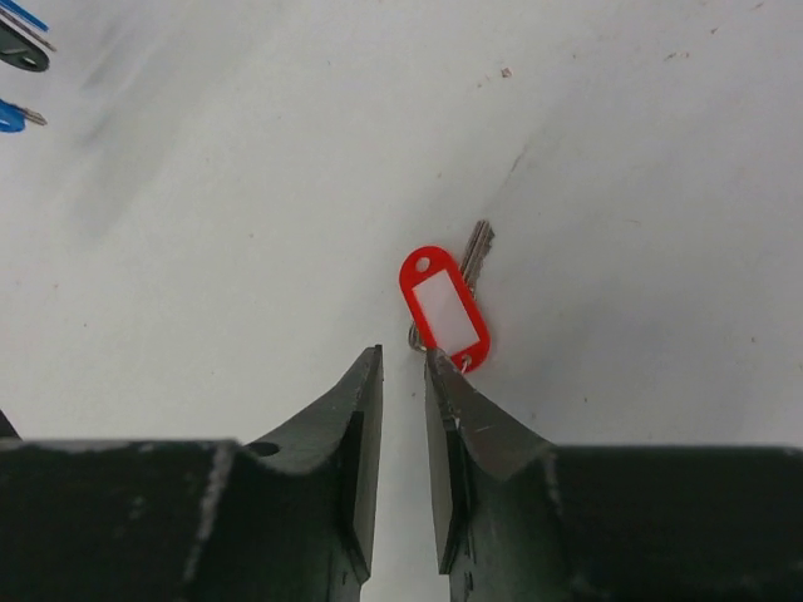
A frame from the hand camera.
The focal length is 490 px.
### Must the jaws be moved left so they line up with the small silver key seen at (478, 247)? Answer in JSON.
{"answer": false}

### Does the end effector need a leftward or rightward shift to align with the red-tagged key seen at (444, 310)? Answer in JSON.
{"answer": "right"}

